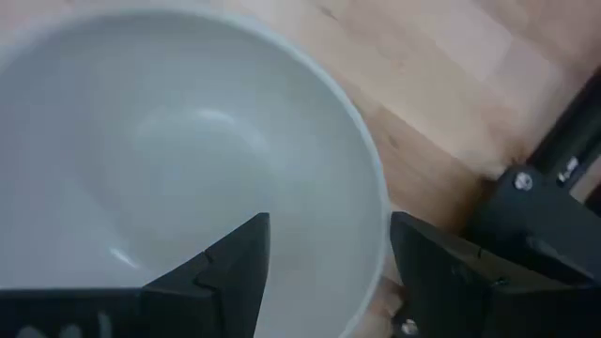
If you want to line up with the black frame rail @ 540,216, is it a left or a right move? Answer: Right.
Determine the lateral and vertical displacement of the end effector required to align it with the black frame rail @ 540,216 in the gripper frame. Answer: Right 12.6 centimetres and down 2.9 centimetres.
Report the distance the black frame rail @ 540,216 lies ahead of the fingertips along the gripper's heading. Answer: Around 5.6 centimetres.
